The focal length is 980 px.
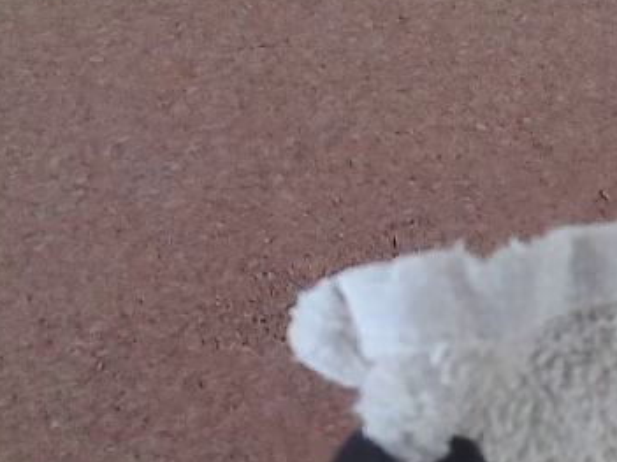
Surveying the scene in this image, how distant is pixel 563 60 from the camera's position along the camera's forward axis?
212 mm

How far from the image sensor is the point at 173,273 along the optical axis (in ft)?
0.65

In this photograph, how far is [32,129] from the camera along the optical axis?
8.05 inches

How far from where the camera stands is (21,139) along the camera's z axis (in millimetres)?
204

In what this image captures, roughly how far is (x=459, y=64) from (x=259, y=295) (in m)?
0.07

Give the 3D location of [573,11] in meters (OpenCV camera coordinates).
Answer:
(0.061, -0.052, 0.215)

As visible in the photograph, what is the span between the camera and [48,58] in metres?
0.21

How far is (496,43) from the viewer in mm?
213

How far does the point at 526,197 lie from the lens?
20.5cm

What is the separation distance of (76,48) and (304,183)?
0.06m

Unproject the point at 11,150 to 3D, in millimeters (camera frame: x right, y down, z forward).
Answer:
(-66, -18, 203)

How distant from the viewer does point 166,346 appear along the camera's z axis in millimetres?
196

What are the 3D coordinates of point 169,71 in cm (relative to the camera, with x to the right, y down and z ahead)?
(-3.1, -3.5, 20.8)

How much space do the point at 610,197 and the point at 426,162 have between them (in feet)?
0.14

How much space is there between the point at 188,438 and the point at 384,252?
0.06m

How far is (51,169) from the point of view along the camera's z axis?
203mm

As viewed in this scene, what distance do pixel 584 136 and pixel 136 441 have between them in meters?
0.12

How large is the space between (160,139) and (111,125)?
0.01m
